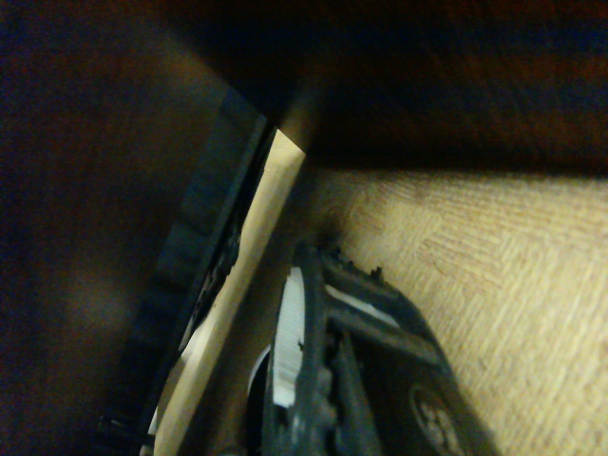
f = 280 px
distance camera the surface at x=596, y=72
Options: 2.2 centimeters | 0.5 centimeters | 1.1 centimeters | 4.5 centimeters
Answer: 4.5 centimeters
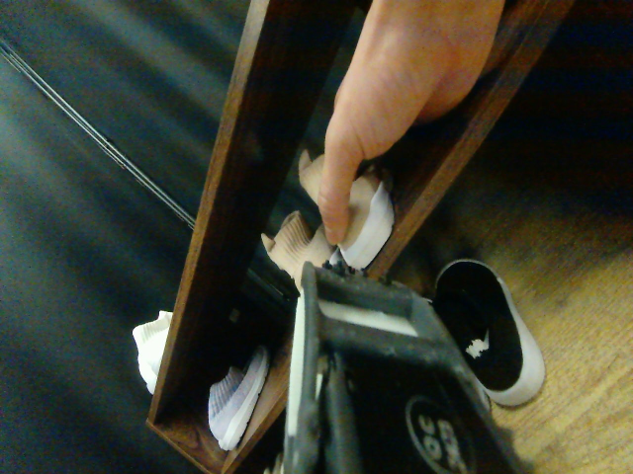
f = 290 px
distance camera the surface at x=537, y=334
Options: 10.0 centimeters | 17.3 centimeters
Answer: 17.3 centimeters
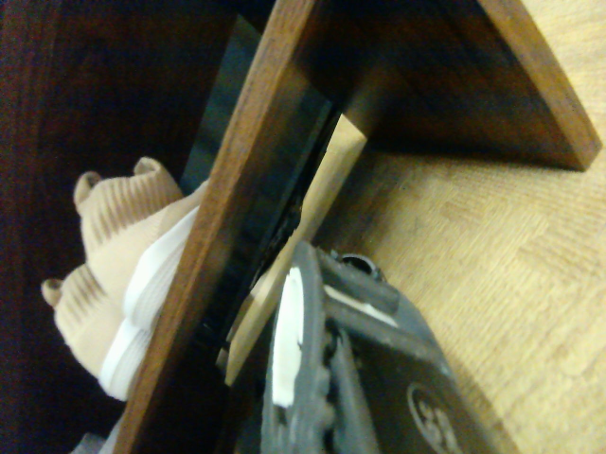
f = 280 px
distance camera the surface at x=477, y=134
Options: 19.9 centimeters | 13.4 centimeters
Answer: 13.4 centimeters
